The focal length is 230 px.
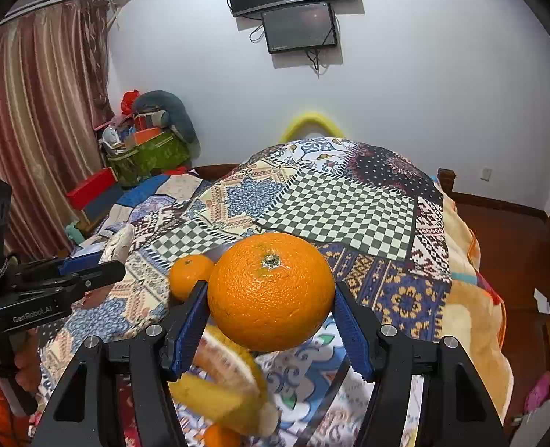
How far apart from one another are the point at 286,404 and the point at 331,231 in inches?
10.41

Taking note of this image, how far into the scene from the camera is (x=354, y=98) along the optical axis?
1.106 m

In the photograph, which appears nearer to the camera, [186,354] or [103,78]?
[186,354]

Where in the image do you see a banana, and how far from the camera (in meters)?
(224, 394), 0.140 meters

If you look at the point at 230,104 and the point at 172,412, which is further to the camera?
the point at 230,104

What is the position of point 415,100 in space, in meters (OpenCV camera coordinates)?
(0.799, -0.702, 0.966)

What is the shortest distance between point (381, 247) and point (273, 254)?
0.265 meters

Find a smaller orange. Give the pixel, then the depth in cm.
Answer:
(188, 275), 24.8 cm

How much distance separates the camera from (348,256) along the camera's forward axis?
309mm

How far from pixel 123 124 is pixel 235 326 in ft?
6.467

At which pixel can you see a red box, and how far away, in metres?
(92,189), 0.846 metres

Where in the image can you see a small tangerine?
(222, 439)

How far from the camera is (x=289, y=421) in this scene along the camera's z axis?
140 mm

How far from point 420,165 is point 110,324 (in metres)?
1.591

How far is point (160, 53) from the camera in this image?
1193mm

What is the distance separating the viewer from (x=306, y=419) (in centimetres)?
13.9

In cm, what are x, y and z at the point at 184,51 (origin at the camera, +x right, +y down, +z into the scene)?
(-62.6, -121.7, 116.4)

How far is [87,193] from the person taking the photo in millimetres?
822

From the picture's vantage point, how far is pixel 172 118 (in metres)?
1.399

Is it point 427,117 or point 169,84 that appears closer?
point 427,117

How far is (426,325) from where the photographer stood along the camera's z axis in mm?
200
